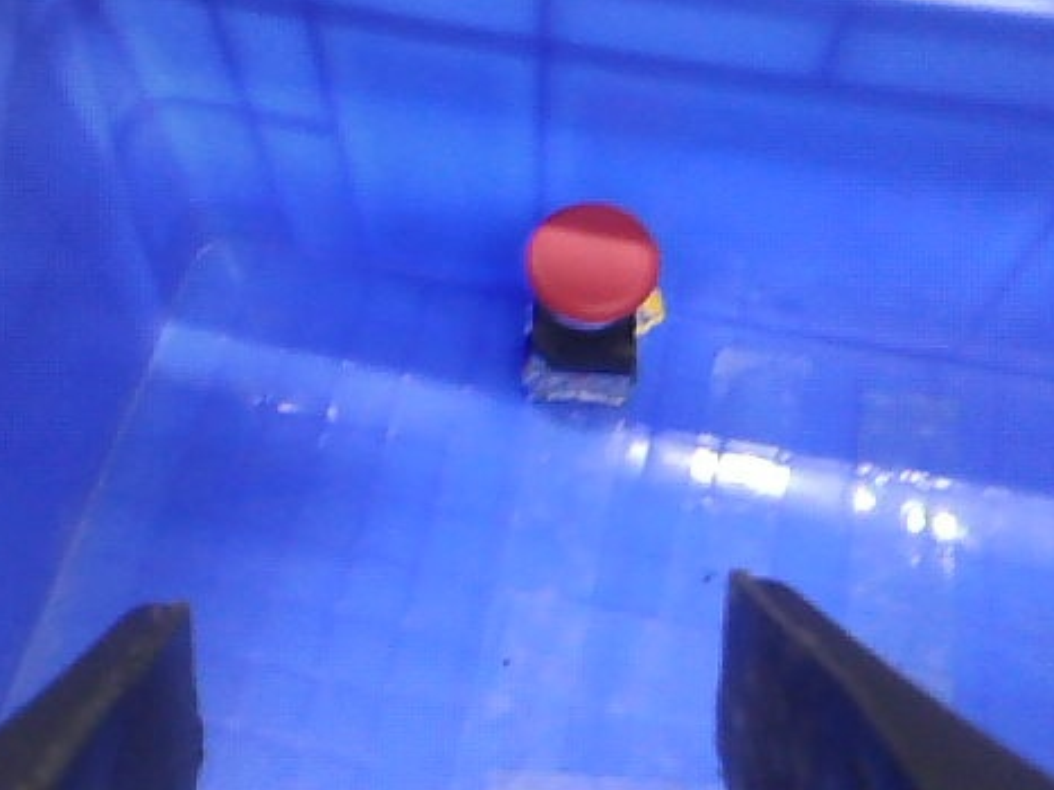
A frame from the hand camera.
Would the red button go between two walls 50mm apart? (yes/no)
yes

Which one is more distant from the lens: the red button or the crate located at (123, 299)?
the crate

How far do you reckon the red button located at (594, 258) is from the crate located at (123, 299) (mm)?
158mm

